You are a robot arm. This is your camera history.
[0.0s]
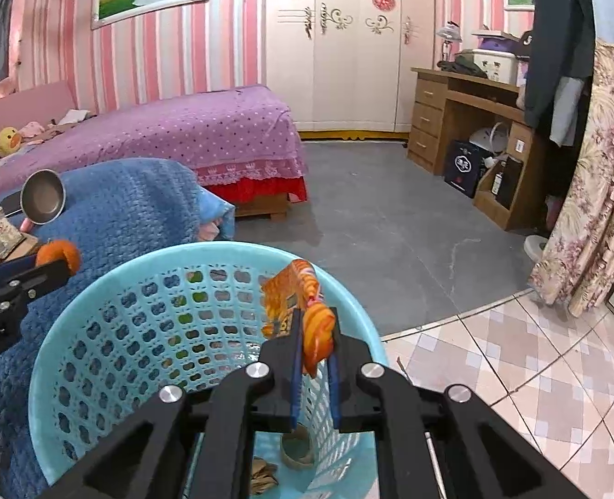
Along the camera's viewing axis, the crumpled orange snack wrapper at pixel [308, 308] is 11.0cm out.
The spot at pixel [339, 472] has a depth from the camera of 11.5cm.
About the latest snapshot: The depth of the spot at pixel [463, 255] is 105.0cm.
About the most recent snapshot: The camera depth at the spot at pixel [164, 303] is 24.6cm.
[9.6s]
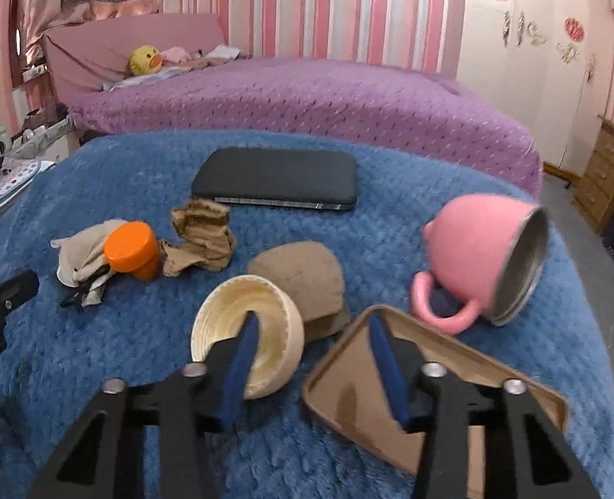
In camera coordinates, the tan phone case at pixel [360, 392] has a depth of 12.6cm.
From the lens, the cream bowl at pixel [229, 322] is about 14.0cm away.
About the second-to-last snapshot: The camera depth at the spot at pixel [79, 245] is 23.9cm.
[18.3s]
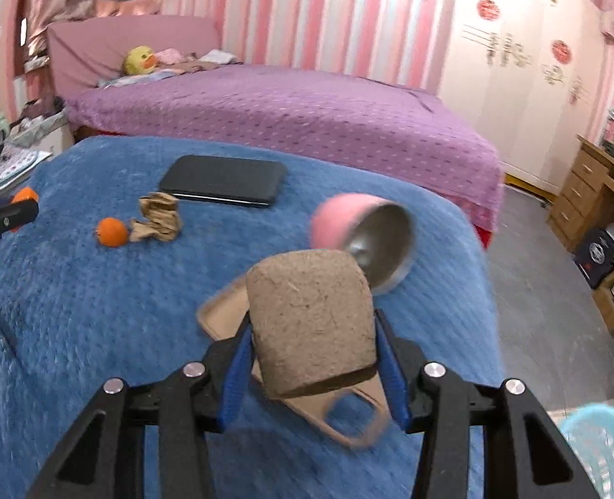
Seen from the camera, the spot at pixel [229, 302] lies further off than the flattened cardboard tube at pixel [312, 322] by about 10.6cm.
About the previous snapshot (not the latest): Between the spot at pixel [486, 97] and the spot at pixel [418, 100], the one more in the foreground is the spot at pixel [418, 100].
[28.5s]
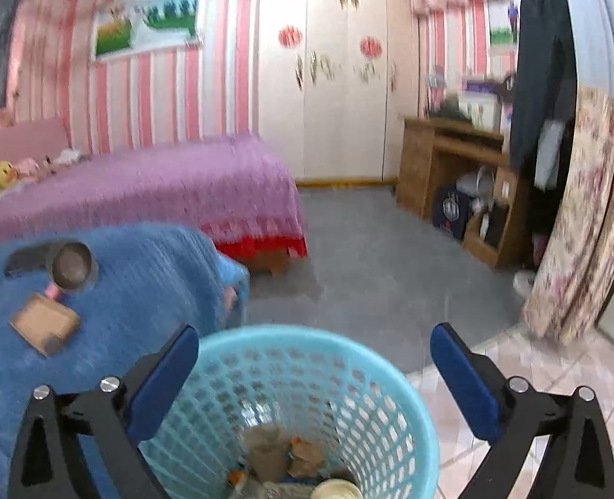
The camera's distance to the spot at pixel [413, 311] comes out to 106.3cm.
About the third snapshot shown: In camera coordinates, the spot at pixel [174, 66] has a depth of 163.0cm.
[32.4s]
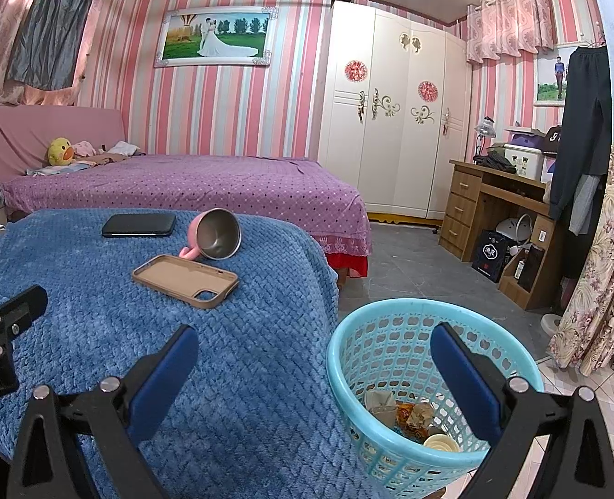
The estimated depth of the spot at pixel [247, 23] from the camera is 230.8cm.
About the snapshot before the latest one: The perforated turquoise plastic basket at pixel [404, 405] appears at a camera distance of 20.5cm.
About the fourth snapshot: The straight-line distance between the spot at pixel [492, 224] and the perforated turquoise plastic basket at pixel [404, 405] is 149.1cm.
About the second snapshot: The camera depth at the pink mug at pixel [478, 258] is 13.2cm.
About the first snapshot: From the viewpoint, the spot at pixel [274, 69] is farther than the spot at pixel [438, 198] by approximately 47.3cm.
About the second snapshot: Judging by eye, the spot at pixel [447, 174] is 28.0cm from the camera.
